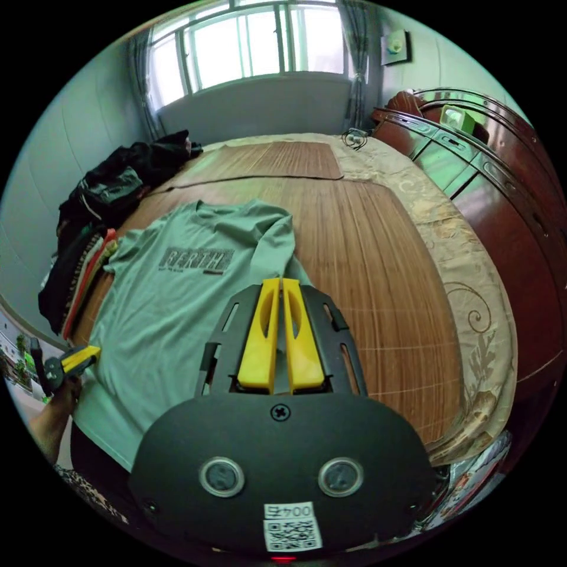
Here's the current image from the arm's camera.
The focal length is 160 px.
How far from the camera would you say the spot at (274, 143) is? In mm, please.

834

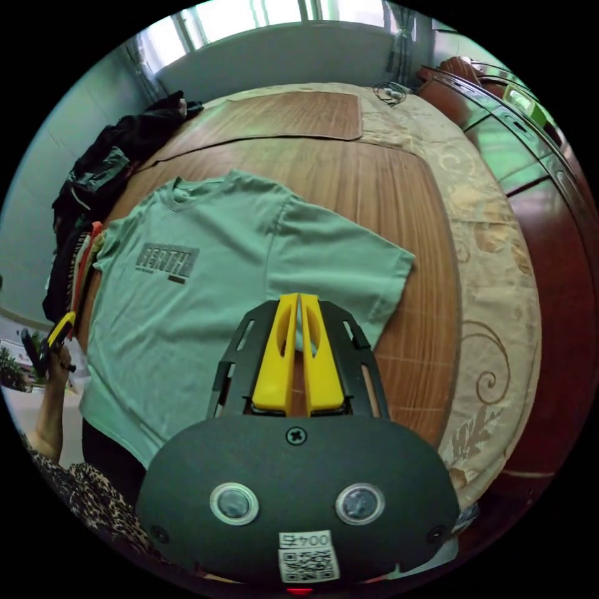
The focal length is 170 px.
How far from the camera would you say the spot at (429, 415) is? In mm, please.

180

